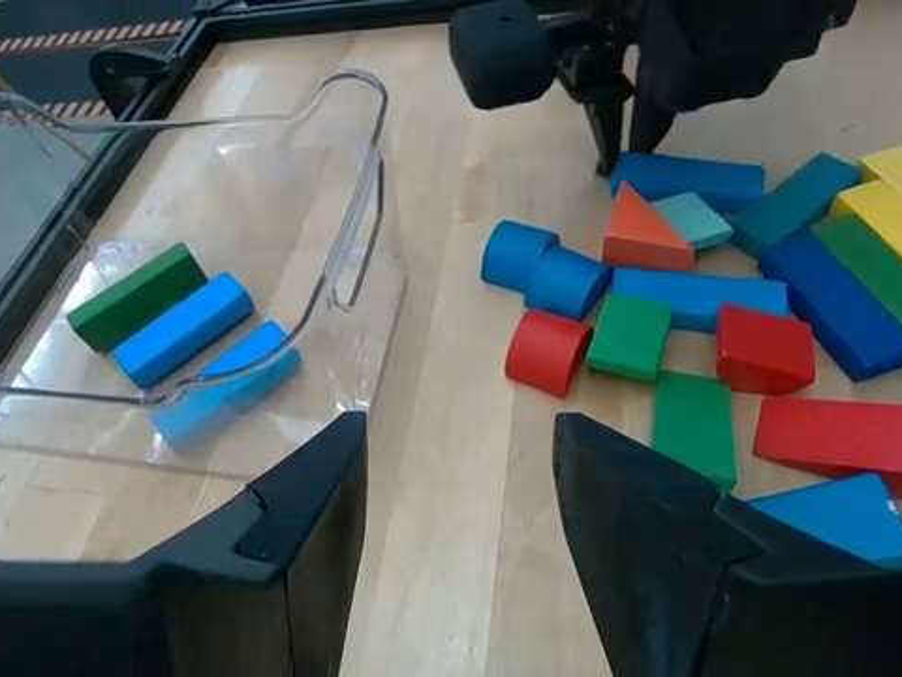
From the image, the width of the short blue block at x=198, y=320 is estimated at 1.0 inches.
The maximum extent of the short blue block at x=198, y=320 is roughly 2.9 inches.
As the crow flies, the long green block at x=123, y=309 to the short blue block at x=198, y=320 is 1.9 inches.
